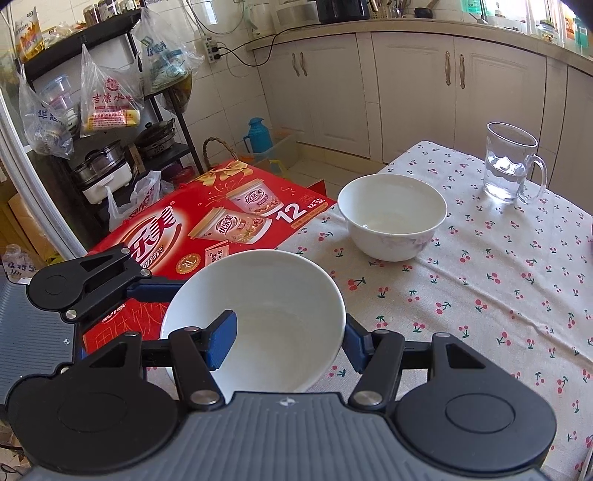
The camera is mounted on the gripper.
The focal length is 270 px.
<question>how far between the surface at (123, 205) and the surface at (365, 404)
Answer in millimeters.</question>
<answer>1158 millimeters.</answer>
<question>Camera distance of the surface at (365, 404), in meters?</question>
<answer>0.054 meters.</answer>
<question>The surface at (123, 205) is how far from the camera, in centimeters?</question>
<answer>96.3 centimeters.</answer>
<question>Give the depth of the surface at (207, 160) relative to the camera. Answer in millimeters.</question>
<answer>1553 millimeters.</answer>
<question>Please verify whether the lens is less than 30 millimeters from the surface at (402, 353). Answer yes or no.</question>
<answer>No.</answer>
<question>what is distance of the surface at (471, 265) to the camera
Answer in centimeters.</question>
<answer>24.5 centimeters.</answer>
